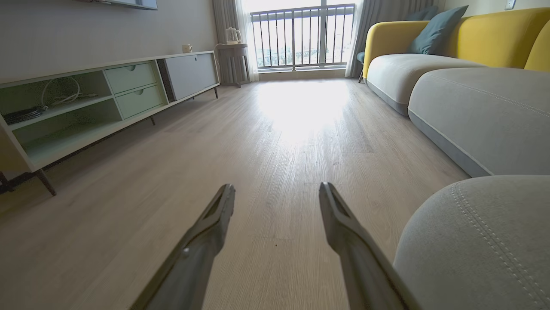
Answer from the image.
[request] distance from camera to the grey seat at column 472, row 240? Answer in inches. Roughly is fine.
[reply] 9 inches
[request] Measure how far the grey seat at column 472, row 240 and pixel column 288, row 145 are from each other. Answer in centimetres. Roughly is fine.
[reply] 103 centimetres
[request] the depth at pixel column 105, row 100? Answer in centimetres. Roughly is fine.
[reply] 123 centimetres
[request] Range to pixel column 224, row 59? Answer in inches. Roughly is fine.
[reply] 120 inches
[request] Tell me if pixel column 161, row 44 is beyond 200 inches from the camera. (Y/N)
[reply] N
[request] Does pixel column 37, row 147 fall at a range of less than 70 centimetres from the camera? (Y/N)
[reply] N
